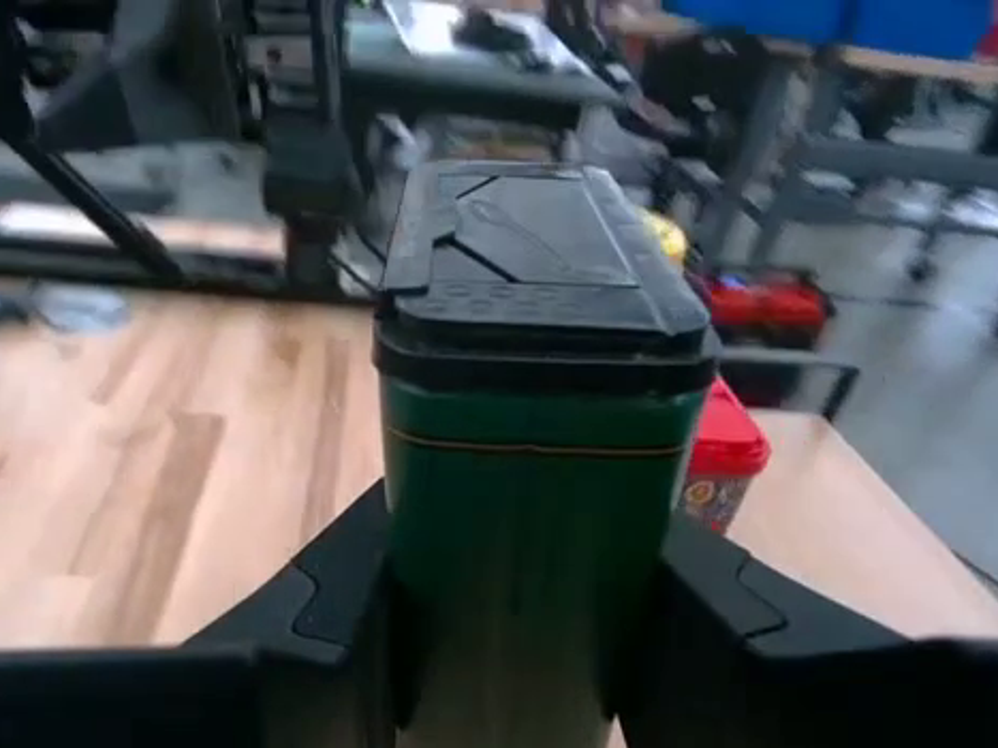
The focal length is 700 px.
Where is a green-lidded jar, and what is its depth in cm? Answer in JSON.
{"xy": [546, 338], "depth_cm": 6.1}
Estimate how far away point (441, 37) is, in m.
1.109
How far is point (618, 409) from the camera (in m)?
0.062
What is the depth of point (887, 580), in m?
0.267
